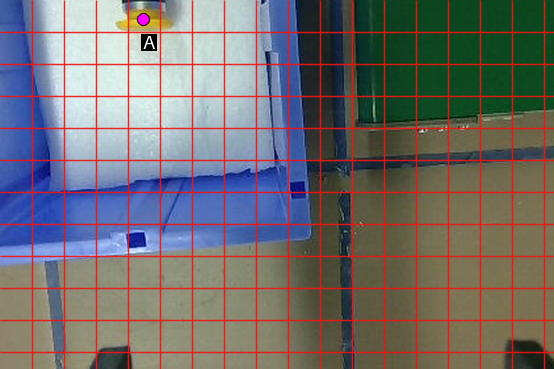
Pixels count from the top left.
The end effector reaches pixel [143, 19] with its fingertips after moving 0.095 m to the left, 0.112 m up and 0.261 m forward.
